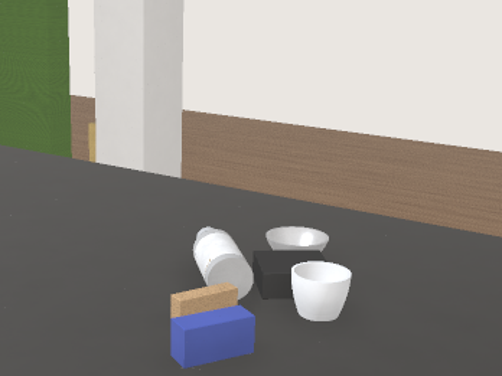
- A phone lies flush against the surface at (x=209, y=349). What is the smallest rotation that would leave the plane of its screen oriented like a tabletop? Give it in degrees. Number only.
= 90
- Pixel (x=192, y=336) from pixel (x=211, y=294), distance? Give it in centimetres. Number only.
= 11.5
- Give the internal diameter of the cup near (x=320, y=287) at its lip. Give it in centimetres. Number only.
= 6.0
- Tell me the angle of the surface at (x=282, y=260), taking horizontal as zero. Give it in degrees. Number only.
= 0
